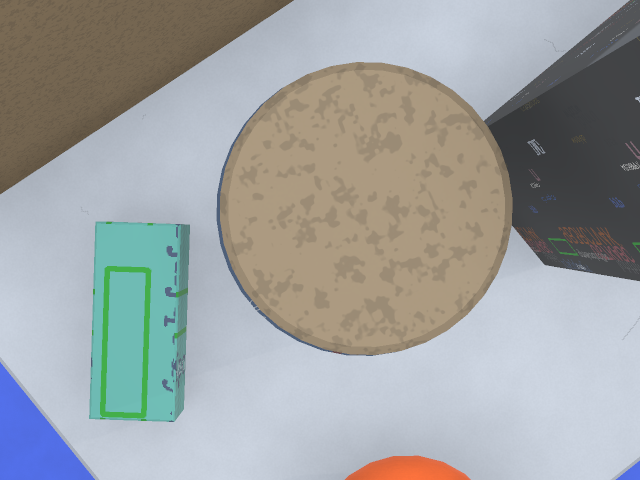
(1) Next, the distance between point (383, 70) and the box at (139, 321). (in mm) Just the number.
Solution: 162
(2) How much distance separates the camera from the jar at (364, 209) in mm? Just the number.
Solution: 195
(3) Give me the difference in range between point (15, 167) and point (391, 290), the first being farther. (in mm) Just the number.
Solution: 128
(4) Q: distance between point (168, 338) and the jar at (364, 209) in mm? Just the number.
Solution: 147
